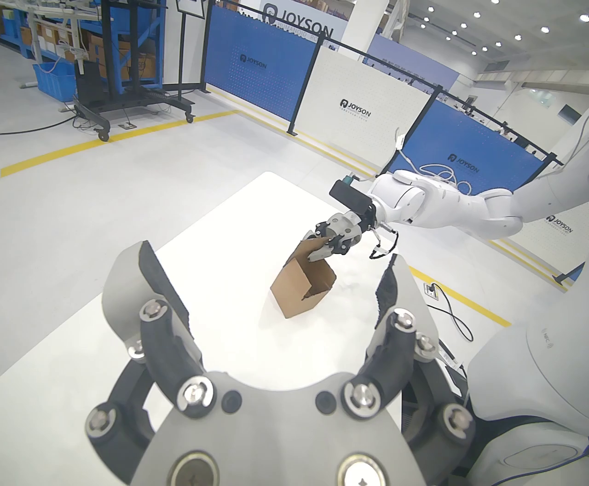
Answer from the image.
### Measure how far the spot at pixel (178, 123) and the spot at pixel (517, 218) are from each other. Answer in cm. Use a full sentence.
In the real scene, the spot at pixel (178, 123) and the spot at pixel (517, 218) are separated by 271.3 cm, point to point.

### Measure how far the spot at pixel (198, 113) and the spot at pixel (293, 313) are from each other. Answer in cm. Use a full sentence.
In the real scene, the spot at pixel (198, 113) and the spot at pixel (293, 313) are separated by 292.1 cm, point to point.

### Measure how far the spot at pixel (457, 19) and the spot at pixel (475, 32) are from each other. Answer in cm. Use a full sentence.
In the real scene, the spot at pixel (457, 19) and the spot at pixel (475, 32) are separated by 43.3 cm, point to point.

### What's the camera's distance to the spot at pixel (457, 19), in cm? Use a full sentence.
The spot at pixel (457, 19) appears at a camera distance of 370.1 cm.

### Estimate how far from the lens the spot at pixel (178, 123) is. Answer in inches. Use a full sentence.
The spot at pixel (178, 123) lies at roughly 88.7 in from the camera.

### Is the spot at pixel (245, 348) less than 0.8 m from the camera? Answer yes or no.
yes

